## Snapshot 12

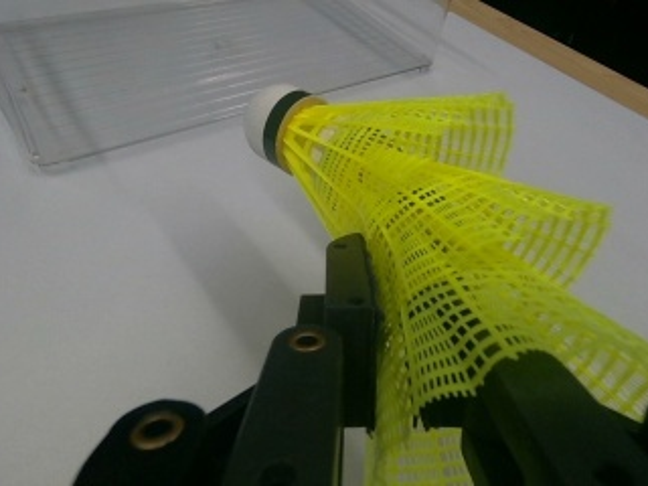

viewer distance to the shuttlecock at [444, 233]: 8 cm
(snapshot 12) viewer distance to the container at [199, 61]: 29 cm
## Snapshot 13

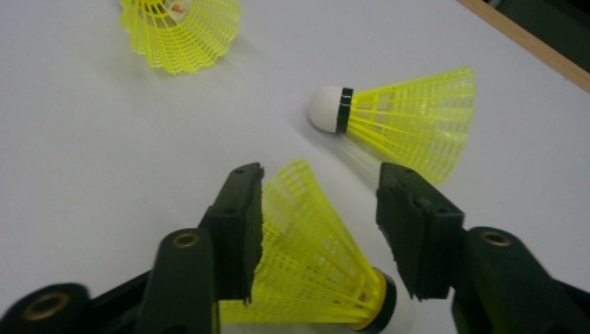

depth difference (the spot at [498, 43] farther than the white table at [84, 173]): 16 cm
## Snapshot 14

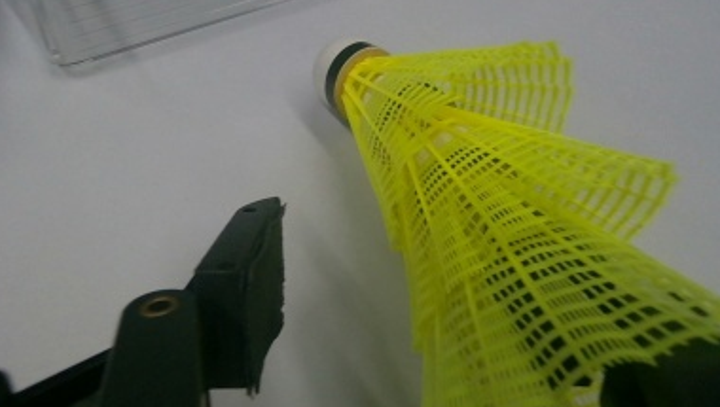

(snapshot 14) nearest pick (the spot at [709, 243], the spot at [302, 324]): The spot at [302, 324]
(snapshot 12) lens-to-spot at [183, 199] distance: 21 cm
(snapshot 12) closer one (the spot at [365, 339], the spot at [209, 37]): The spot at [365, 339]
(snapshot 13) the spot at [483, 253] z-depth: 6 cm
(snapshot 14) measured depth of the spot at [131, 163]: 14 cm
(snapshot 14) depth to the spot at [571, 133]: 16 cm
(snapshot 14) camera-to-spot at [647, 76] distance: 18 cm
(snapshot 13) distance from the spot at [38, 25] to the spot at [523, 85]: 37 cm
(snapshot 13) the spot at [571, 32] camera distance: 125 cm
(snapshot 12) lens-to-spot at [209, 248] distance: 19 cm
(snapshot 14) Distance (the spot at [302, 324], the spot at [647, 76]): 18 cm
